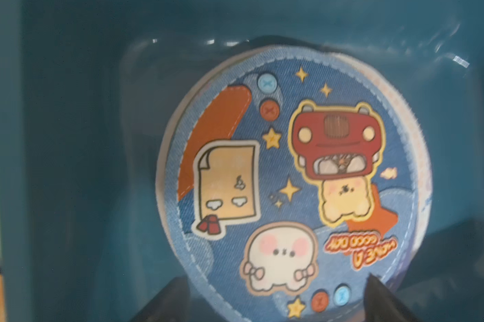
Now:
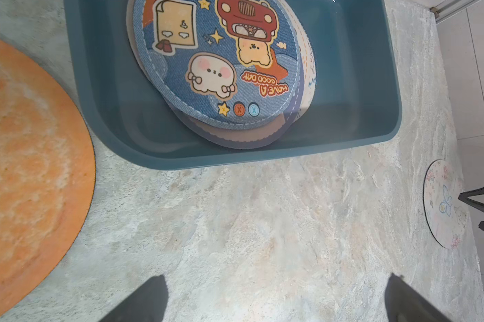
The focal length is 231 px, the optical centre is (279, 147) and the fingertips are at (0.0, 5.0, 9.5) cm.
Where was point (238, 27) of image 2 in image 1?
[323, 163]
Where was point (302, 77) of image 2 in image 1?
[417, 210]
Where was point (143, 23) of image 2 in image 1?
[178, 194]
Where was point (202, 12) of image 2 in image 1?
[268, 155]
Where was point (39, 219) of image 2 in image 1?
out of view
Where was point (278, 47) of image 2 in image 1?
[383, 179]
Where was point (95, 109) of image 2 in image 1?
out of view
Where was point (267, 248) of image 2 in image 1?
out of view
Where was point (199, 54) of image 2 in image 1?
[262, 229]
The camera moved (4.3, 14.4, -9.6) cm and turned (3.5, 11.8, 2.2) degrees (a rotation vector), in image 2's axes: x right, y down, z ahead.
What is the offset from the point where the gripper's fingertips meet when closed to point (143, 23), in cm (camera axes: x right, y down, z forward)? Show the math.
Match in image 1: (178, 194)
Lens distortion: small
Without the rotation = (178, 194) rotated by (-3.5, -11.8, -2.2) degrees = (115, 221)
Parallax in y = 221 - 23 = 198 px
Pixels from centre = 221 - 147 = 74 px
Depth = (focal length * move down - pixels from centre * move ahead) / parallax = (231 * 14.4 - 74 * (-9.6)) / 198 = (3326.4 - (-710.4)) / 198 = 4036.8 / 198 = 20.4 cm
Right of the camera: about -12.0 cm
Down from the camera: about -10.3 cm
Offset = (right, down, depth) - fingertips = (-12.0, -10.3, 20.4) - (0.0, 5.0, 9.5) = (-12.0, -15.3, 10.9) cm
Between the fingers? no
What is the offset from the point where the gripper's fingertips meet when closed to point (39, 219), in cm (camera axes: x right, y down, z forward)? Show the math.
Match in image 1: out of view, so can't triangulate
Depth by eye: about 16.7 cm
Right of the camera: about -17.4 cm
Down from the camera: about 4.8 cm
Offset = (right, down, depth) - fingertips = (-17.4, 4.8, 16.7) - (0.0, 5.0, 9.5) = (-17.4, -0.2, 7.2) cm
Between the fingers? no
